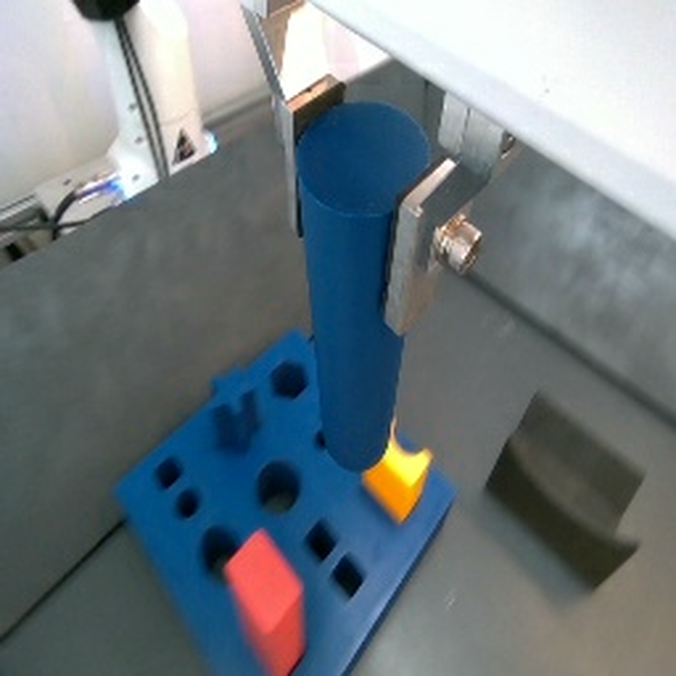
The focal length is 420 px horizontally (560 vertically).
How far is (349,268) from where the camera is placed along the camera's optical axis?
0.425 ft

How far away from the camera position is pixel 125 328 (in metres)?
0.419

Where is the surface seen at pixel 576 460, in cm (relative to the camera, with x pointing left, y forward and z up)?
(-27.3, 45.3, -9.9)

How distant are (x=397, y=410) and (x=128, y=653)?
0.327 meters

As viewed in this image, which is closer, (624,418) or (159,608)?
(159,608)

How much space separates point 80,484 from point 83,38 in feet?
2.256

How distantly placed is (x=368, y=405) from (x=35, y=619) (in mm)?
372

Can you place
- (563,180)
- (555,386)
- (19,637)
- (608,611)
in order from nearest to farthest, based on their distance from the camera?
(19,637)
(608,611)
(555,386)
(563,180)

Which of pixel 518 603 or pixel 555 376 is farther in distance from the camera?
pixel 555 376

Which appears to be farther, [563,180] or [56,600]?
[563,180]

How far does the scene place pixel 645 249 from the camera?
527mm

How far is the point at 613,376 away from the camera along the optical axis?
1.749 feet

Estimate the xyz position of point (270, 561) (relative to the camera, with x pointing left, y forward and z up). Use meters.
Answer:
(0.036, 0.252, -0.101)

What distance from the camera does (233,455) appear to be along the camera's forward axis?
403 millimetres

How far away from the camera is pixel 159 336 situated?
438 millimetres

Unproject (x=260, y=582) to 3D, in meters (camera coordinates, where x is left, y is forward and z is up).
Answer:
(0.042, 0.245, -0.108)

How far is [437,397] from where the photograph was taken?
512 millimetres

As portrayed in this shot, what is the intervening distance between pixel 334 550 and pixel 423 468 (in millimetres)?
95

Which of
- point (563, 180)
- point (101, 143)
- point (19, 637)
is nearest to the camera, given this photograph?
point (19, 637)

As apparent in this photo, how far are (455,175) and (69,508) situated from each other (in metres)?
0.420

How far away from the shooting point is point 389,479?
358 millimetres

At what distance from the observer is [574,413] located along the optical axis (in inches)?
20.03

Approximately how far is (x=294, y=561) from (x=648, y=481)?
40.6cm
